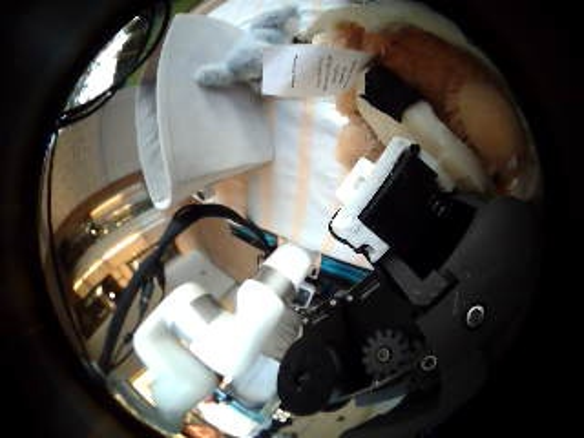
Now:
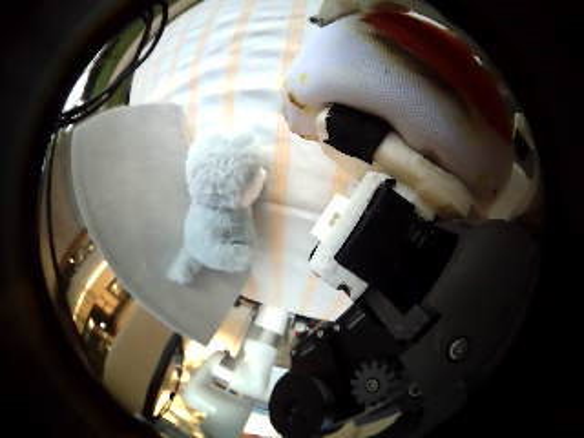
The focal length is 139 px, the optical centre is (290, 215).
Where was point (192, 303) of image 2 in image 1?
[196, 109]
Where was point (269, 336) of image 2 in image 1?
[277, 280]
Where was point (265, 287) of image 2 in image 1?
[287, 186]
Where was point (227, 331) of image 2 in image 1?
hidden
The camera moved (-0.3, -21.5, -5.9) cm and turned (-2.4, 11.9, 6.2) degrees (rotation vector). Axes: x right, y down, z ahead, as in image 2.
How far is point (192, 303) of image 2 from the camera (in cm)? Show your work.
In image 1: (196, 109)
Lens distortion: too large to triangulate
Depth by eye ≈ 13.4 cm
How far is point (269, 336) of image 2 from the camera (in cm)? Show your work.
In image 1: (277, 280)
Lens distortion: too large to triangulate
Depth by eye ≈ 29.6 cm
